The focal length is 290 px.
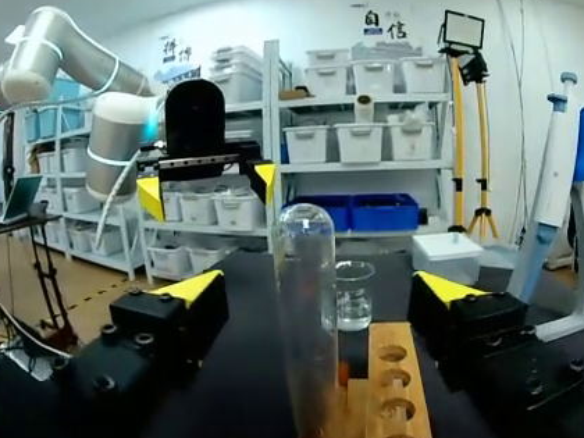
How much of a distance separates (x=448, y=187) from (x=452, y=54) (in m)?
1.018

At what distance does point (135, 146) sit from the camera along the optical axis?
398 millimetres

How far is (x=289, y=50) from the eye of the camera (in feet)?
7.152

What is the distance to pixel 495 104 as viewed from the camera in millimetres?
1837

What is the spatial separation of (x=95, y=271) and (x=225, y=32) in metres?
2.653

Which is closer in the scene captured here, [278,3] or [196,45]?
[278,3]

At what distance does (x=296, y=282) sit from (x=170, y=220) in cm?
233.2

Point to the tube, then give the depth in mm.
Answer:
[307, 321], 91 mm

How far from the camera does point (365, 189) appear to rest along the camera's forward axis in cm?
228.9

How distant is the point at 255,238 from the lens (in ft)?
7.804

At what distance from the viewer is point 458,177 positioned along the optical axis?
1.498 metres

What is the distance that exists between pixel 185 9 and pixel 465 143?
3013 mm

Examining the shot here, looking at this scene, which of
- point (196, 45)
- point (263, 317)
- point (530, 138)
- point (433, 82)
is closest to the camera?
point (263, 317)

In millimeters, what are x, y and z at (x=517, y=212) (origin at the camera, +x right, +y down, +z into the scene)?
(1893, 21, 1950)

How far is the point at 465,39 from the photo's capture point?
123.2 centimetres

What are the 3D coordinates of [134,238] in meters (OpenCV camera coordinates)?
(-1.508, 0.236, 2.525)

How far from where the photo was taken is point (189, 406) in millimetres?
235

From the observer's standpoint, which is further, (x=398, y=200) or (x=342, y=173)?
(x=342, y=173)
